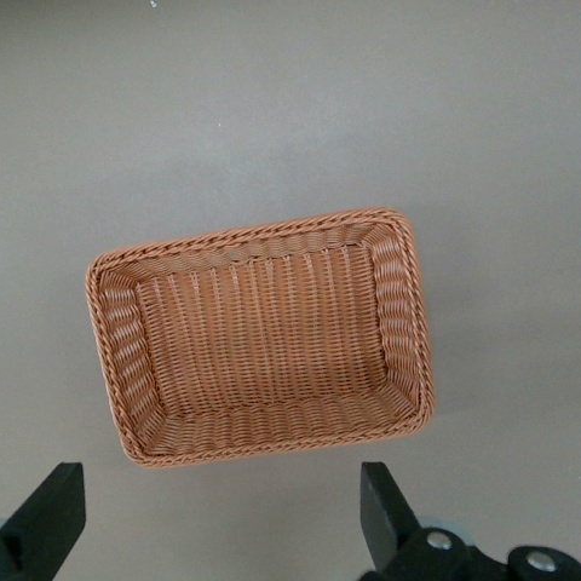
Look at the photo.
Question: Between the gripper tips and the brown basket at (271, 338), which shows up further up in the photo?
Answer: the brown basket at (271, 338)

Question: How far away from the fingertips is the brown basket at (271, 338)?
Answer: about 385mm

